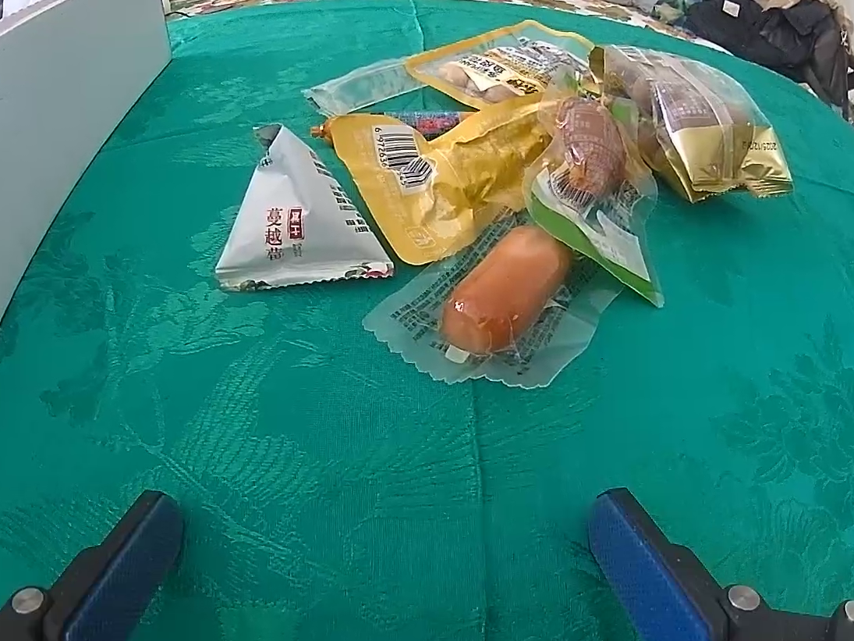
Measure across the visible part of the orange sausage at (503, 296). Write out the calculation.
Real span ≈ 2.4 cm
Opposite edges: (473, 269), (533, 324)
Span in the image = sqrt((533 - 473)^2 + (324 - 269)^2) = 81 px
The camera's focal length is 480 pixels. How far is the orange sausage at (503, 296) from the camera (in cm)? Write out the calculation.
Distance from the camera = focal length * real span / span in the image = 480 * 2.4 / 81 = 14.2 cm
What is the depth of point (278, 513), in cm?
11.3
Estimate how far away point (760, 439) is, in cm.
11.9
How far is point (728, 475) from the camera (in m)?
0.11
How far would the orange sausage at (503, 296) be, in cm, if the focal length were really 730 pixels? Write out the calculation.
Distance from the camera = focal length * real span / span in the image = 730 * 2.4 / 81 = 21.6 cm
